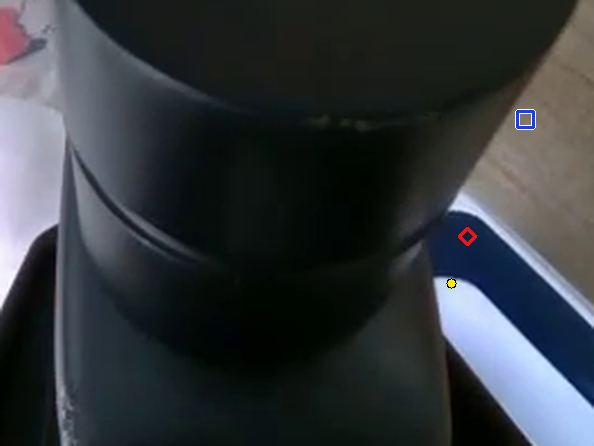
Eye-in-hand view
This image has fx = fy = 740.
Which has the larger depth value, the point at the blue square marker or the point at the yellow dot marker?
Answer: the point at the blue square marker
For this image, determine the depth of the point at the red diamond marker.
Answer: roughly 20.7 centimetres
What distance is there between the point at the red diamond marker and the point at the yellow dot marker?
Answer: roughly 1.3 centimetres
